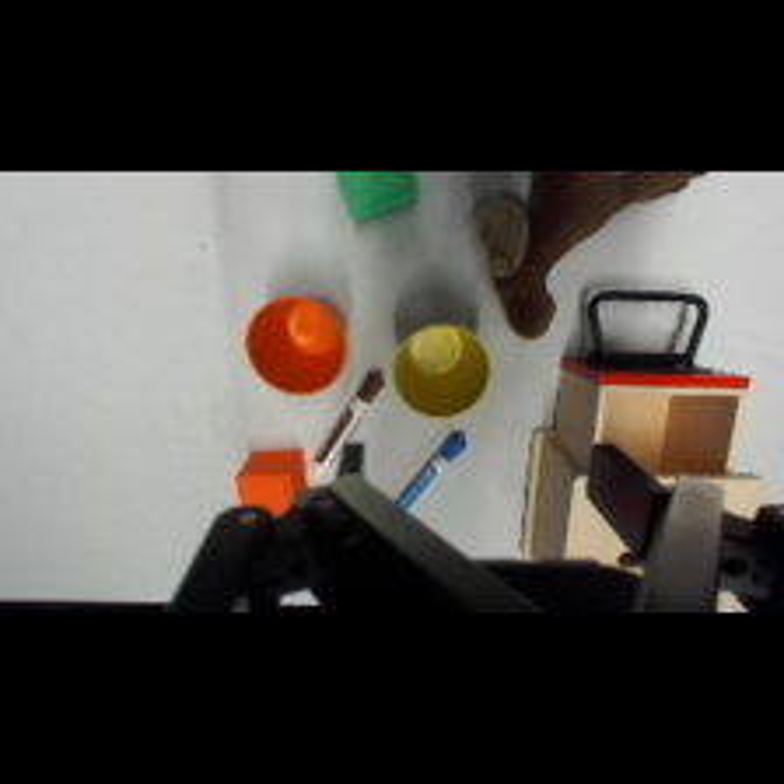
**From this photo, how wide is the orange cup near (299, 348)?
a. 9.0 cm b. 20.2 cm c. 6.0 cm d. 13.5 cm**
a. 9.0 cm

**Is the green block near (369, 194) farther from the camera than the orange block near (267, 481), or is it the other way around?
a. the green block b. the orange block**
b. the orange block

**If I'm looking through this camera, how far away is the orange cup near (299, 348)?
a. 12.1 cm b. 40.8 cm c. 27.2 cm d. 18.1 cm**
b. 40.8 cm

